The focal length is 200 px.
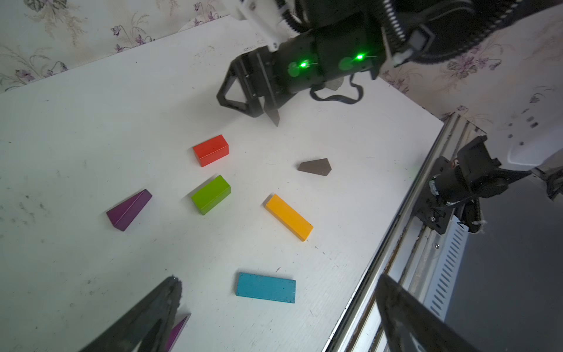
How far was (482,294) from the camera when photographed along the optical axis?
14.63 inches

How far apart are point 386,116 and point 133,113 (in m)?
0.62

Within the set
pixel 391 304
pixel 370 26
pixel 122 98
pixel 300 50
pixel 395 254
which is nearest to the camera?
pixel 391 304

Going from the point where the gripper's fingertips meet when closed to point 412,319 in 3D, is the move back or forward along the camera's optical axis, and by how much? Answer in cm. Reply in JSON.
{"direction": "back", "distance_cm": 2.5}

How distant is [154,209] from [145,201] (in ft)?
0.06

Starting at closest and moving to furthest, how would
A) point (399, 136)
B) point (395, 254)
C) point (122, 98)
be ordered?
1. point (395, 254)
2. point (122, 98)
3. point (399, 136)

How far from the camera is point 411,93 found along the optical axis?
0.68 m

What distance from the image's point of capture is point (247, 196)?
37.5 centimetres

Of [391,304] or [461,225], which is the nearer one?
[391,304]

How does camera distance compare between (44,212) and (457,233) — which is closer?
(44,212)

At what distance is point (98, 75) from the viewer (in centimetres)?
42.9

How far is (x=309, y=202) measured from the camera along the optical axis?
393 millimetres

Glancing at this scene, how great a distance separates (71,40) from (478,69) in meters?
0.99

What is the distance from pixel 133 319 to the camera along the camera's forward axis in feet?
0.23

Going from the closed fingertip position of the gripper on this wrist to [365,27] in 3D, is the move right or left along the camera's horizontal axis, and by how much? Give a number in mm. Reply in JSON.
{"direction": "right", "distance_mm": 78}

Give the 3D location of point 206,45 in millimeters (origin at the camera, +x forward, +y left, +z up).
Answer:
(543, 198, 328)

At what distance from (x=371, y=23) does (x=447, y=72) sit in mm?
603

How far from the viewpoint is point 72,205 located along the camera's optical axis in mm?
311

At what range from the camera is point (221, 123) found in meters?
0.43

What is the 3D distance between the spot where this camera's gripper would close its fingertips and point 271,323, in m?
0.26

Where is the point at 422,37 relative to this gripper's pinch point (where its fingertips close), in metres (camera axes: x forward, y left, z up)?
(0.063, -0.116, 0.153)

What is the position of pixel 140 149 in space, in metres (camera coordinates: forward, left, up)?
(0.373, 0.261, 0.042)

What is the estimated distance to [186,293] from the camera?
291 mm

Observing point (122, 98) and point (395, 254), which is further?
point (122, 98)

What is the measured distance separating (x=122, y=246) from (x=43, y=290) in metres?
0.09

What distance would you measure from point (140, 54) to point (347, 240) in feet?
2.03

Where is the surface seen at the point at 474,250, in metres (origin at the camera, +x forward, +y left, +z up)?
(0.413, -0.411, -0.151)
